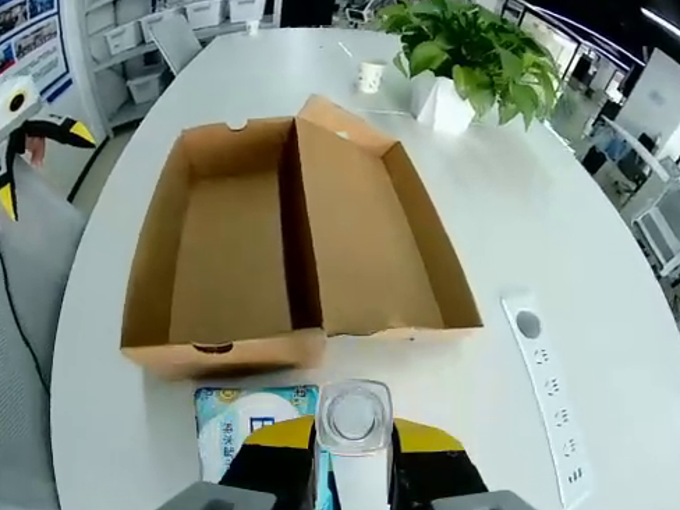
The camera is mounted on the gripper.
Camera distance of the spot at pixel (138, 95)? The depth is 170.5 cm.
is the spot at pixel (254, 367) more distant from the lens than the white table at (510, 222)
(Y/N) N
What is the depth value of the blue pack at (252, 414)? Looks like 17.1 cm.
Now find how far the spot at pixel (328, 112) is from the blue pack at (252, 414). Roughly 35.4 cm.
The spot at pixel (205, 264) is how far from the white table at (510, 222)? Close to 44.4 cm.
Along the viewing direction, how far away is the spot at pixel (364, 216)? Looks like 30.1 cm.
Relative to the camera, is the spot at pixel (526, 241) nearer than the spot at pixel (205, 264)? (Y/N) N
